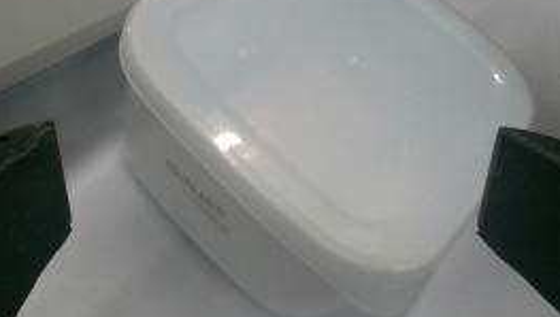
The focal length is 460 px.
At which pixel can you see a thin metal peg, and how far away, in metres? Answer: There isn't a thin metal peg in this view.
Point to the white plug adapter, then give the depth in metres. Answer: I can't find the white plug adapter in this picture.
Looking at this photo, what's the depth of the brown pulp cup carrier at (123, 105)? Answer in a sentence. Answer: I'd need a view that shows the brown pulp cup carrier, and this one doesn't.
